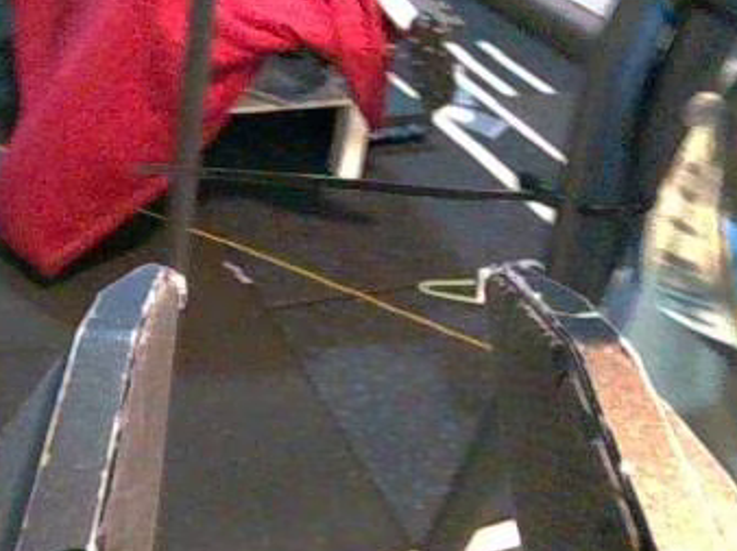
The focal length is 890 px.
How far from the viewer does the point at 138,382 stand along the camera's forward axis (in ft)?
0.280

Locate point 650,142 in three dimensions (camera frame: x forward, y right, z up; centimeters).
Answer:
(25.5, 7.8, 3.7)

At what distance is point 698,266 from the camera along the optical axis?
13.01 inches

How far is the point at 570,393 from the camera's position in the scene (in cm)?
8.8

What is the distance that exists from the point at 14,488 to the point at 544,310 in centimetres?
5.5

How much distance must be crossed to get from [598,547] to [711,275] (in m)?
0.270

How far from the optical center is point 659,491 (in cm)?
7.6

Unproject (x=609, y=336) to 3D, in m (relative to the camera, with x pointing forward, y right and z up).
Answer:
(0.093, 0.024, -0.006)

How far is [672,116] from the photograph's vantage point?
0.250m

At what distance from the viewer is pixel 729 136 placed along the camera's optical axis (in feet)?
1.131

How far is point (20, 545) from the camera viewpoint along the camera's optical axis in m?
0.069

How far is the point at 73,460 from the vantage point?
0.075 meters

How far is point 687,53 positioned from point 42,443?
213mm

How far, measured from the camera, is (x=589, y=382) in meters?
0.086

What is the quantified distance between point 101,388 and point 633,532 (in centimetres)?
4.6

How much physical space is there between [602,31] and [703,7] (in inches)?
1.07

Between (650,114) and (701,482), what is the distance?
193mm

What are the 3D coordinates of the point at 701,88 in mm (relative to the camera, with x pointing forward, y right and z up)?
(247, 90, 51)
